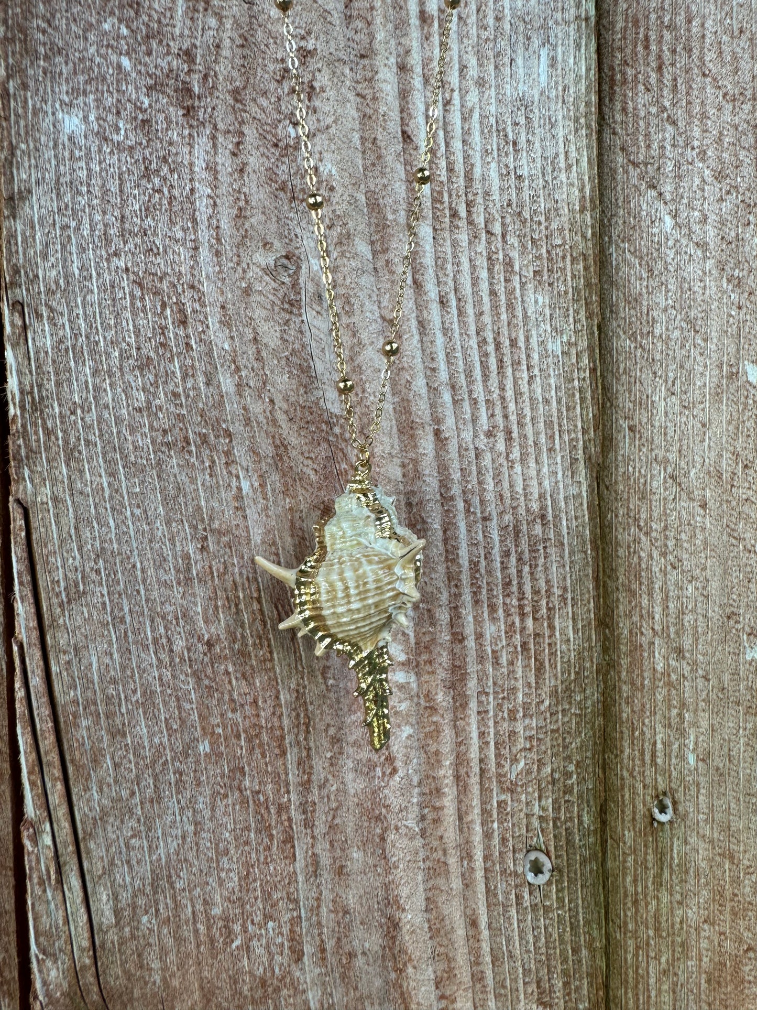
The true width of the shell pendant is 0.034 m.
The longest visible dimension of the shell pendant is 0.062 m.
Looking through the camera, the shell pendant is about 0.244 m away.
